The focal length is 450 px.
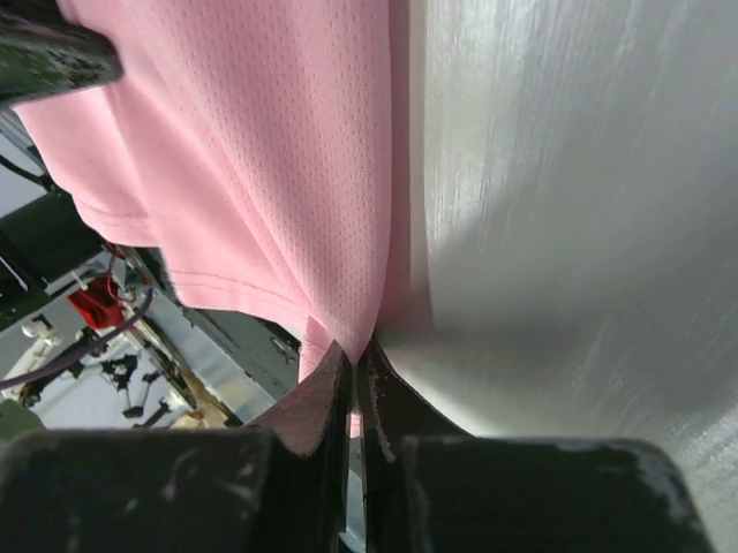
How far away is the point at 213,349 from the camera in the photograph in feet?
1.311

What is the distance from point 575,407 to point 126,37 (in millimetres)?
135

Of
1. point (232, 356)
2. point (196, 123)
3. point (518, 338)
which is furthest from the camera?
point (232, 356)

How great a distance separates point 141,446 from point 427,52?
62 millimetres

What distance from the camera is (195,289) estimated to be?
175 millimetres

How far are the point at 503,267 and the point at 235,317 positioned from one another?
212 mm

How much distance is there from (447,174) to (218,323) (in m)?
0.266

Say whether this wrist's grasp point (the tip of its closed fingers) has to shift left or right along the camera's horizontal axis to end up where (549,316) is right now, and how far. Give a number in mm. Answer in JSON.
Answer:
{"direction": "right", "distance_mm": 37}

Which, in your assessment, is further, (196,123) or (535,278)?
(196,123)

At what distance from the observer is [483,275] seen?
0.284 feet

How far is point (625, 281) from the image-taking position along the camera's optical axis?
0.066 metres

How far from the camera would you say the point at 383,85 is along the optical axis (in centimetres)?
7.4

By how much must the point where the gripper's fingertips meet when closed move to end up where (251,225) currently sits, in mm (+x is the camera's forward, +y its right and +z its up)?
(-19, -30, 36)

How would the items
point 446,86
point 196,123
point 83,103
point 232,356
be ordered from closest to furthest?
point 446,86 → point 196,123 → point 83,103 → point 232,356

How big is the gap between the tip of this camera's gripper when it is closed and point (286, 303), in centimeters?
3.0

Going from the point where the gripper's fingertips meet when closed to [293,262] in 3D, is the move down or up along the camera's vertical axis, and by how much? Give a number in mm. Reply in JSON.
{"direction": "up", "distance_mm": 25}

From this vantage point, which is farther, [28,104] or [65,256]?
[65,256]

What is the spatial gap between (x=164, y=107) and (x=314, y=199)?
0.057m

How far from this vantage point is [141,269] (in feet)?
1.232

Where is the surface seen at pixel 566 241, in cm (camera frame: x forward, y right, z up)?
(6.9, 3.0, 0.6)

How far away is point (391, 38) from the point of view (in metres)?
0.068

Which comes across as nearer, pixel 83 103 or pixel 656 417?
pixel 656 417

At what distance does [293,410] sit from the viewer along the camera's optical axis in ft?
0.272

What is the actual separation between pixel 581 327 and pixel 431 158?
3.9 cm

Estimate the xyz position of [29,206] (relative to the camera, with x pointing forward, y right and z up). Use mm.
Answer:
(358, -272, 59)

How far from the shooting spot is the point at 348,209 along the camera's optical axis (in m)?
0.099

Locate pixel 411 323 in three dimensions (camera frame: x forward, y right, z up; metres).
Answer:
(0.119, 0.011, -0.011)
